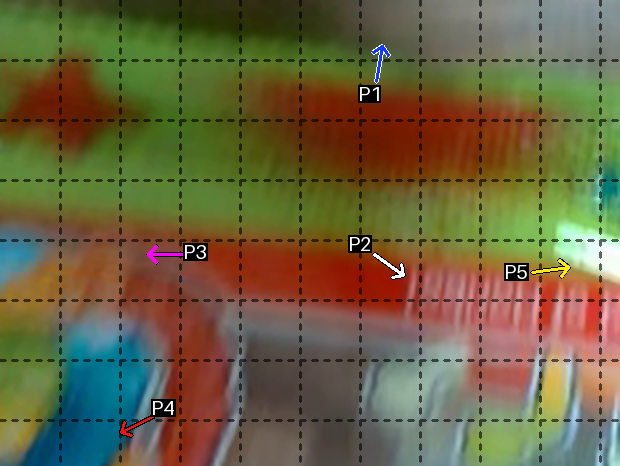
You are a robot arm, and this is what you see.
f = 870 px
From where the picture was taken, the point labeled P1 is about 0.12 m away.
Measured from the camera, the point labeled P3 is 0.10 m away.
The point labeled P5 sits 0.09 m from the camera.
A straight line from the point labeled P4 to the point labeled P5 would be 0.05 m long.
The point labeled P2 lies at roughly 0.10 m from the camera.
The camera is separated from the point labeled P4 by 0.10 m.
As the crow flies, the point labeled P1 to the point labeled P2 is 0.04 m.
